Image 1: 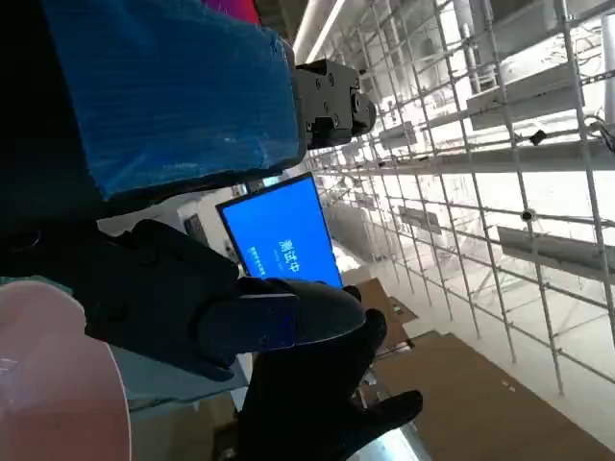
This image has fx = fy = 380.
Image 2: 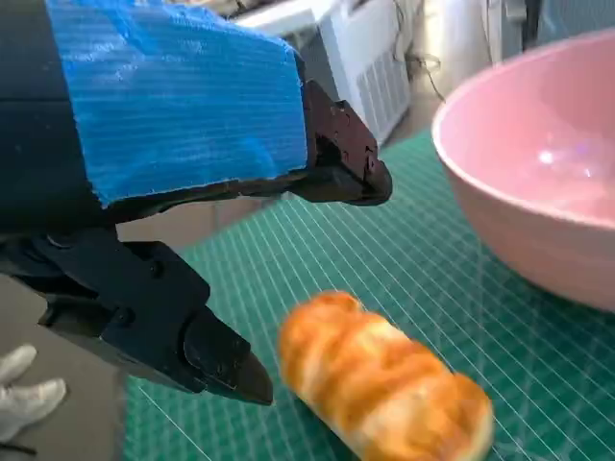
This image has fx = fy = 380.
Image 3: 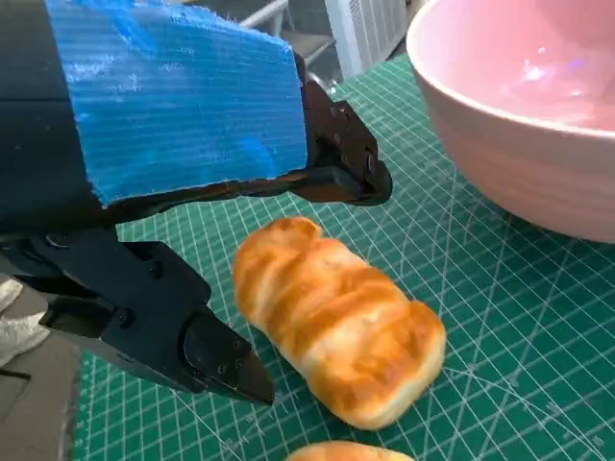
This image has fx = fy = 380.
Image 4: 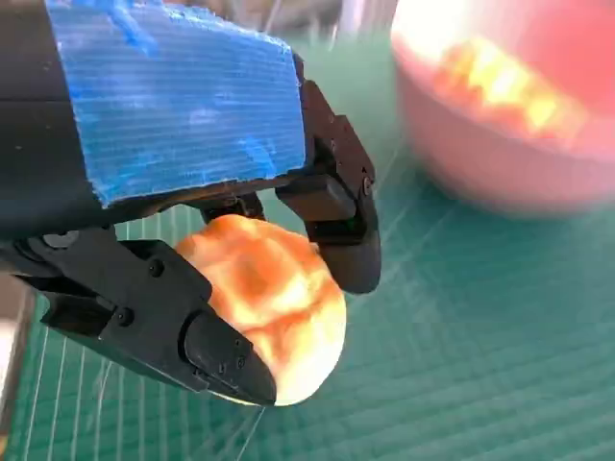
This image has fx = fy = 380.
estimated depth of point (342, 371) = 0.20 m
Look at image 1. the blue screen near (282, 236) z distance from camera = 1.19 m
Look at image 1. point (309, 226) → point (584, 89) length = 2.16 m
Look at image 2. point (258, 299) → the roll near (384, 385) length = 0.15 m
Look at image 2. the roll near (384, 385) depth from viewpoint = 0.16 m
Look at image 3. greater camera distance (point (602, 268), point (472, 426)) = Point (602, 268)
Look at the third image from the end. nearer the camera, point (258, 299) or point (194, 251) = Point (258, 299)
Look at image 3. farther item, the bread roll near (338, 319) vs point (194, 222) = Point (194, 222)
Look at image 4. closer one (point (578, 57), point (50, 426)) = Point (50, 426)
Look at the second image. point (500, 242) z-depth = 0.17 m
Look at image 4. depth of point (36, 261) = 0.06 m
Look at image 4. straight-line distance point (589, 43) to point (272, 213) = 0.26 m
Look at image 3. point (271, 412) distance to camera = 0.18 m
